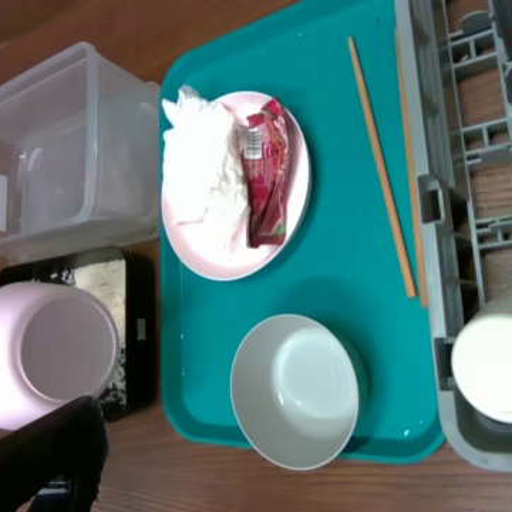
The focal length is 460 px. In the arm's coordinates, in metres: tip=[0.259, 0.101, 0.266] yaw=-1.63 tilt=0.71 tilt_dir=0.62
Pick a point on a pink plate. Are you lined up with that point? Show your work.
Pink plate: at (219, 263)
Going straight down, the gripper lands at: (474, 351)
Gap right in the picture: about -0.268 m
Gap up in the picture: about 0.062 m
Picture right, in the arm's axes = (cos(yaw), sin(yaw)) = (cos(-1.63), sin(-1.63)) = (-0.059, -0.998)
Picture up, in the arm's axes = (-sin(yaw), cos(yaw)) = (0.998, -0.059)
Move = gap right * picture right + gap up * picture up = -0.268 * (-0.059, -0.998) + 0.062 * (0.998, -0.059) = (0.078, 0.264) m
Target = tip + move = (0.259, 0.101) + (0.078, 0.264) = (0.337, 0.365) m
Length of the move = sqrt(0.078^2 + 0.264^2) = 0.275 m
Lined up (within 0.02 m)? 0.275 >= 0.02, so no
